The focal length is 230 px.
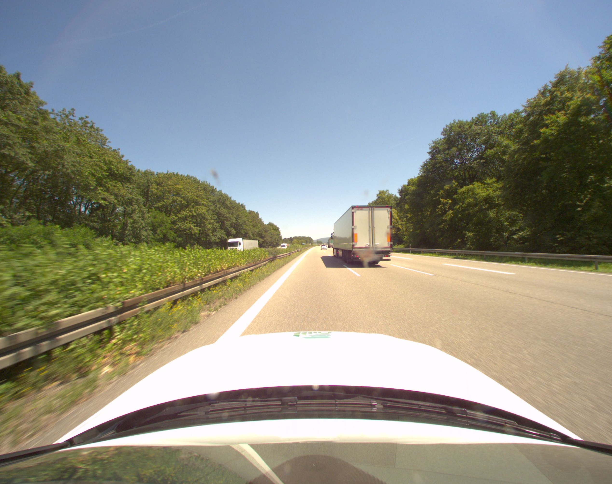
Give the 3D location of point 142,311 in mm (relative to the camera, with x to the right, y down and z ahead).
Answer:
(-2642, 1113, 3825)

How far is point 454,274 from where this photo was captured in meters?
11.1

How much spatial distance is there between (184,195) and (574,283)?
5968cm

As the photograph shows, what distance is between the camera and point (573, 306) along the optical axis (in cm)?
538

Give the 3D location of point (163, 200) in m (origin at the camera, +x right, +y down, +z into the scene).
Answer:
(-35.99, -10.22, 60.00)

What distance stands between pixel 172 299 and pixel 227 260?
324 centimetres

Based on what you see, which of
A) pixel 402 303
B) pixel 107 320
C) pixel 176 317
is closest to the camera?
pixel 107 320

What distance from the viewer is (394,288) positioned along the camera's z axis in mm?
7923

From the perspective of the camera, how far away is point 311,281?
9763mm

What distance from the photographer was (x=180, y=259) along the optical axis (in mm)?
5696

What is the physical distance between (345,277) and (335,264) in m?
6.76

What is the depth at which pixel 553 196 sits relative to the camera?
66.3 ft

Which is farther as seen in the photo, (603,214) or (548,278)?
(603,214)

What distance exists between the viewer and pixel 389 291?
7443mm

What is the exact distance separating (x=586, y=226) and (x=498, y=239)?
909 centimetres

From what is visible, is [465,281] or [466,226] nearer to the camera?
[465,281]

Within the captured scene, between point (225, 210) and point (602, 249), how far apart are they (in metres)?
69.8

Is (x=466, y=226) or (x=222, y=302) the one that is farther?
(x=466, y=226)

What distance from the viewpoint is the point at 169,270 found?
5.11 meters

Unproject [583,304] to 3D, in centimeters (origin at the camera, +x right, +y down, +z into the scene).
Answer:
(662, 147, 548)

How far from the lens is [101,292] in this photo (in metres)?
3.27

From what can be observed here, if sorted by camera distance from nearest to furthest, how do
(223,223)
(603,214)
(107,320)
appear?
(107,320), (603,214), (223,223)

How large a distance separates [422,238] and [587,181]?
1055 inches
